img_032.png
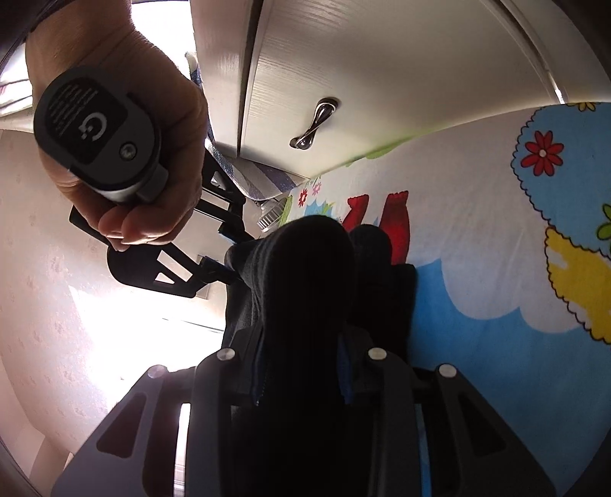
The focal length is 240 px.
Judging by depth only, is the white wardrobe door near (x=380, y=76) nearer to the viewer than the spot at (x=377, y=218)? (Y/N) Y.
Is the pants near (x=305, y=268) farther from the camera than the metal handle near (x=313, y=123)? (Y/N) N.
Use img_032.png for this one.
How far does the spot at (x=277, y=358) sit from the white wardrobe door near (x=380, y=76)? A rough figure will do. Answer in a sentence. A straight line from the white wardrobe door near (x=380, y=76) to the spot at (x=277, y=358) would be 16 centimeters long.
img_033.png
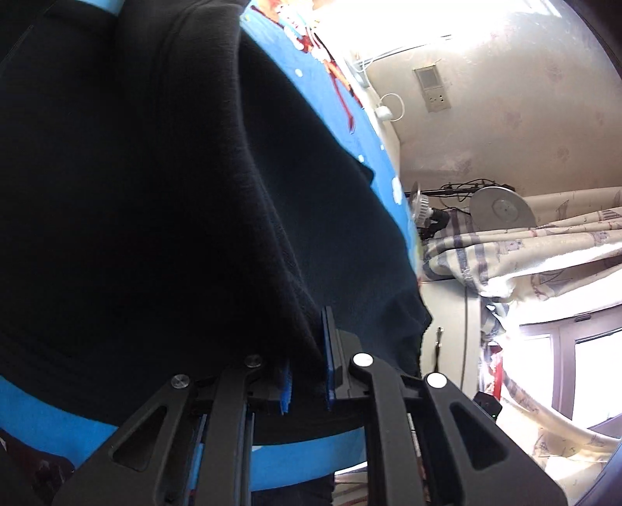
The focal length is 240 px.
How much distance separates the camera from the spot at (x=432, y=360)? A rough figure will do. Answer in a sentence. The range from the camera to the spot at (x=432, y=360) is 43 centimeters.
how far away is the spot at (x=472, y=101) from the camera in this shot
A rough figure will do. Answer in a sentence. The range from the camera to the spot at (x=472, y=101) is 53 centimeters.
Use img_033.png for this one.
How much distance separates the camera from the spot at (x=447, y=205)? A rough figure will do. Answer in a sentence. Measured from the camera, the spot at (x=447, y=205) is 77 centimeters away.
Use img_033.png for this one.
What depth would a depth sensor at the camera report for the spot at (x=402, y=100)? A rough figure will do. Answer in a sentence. The photo places the spot at (x=402, y=100) at a depth of 63 centimeters.
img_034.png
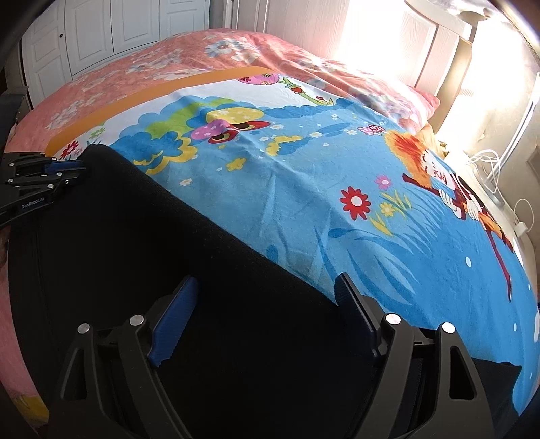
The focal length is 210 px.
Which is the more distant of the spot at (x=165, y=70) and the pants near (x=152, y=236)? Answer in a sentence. Ranking the spot at (x=165, y=70) and the pants near (x=152, y=236) by depth, the farther comes out as the spot at (x=165, y=70).
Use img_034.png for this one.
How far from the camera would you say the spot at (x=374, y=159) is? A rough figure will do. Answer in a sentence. The spot at (x=374, y=159) lies at roughly 22 centimeters from the camera.
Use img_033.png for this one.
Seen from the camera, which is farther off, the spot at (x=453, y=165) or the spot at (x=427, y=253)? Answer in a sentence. Measured from the camera, the farther of the spot at (x=453, y=165) and the spot at (x=427, y=253) is the spot at (x=453, y=165).
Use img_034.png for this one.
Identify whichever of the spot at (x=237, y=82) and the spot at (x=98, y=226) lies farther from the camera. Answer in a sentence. For the spot at (x=237, y=82) versus the spot at (x=98, y=226), the deeper object is the spot at (x=237, y=82).
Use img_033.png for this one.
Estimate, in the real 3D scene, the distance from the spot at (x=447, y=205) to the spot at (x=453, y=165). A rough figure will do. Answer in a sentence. The distance from the spot at (x=447, y=205) to the spot at (x=453, y=165) is 16 centimeters.
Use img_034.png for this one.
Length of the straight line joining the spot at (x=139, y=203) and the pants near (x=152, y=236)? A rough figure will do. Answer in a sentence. The estimated distance from the pants near (x=152, y=236) to the spot at (x=139, y=203) is 4 centimeters.
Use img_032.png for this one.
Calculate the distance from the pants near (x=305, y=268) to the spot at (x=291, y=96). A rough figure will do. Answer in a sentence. The Euclidean distance from the pants near (x=305, y=268) to the spot at (x=291, y=96) measures 15 centimeters.
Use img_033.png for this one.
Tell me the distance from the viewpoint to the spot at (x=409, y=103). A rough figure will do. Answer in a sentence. Measured from the camera, the spot at (x=409, y=103) is 63 centimeters away.
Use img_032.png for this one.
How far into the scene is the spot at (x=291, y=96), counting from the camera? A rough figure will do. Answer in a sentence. The range from the camera to the spot at (x=291, y=96) is 16 centimeters.
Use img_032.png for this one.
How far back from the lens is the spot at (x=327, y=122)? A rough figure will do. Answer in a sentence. From where the picture was taken, the spot at (x=327, y=122) is about 19 centimeters away.
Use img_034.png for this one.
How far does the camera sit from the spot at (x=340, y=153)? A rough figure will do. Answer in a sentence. The depth of the spot at (x=340, y=153) is 22 centimeters.
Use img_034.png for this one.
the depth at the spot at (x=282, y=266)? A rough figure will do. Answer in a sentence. Measured from the camera, the spot at (x=282, y=266) is 13 centimeters away.
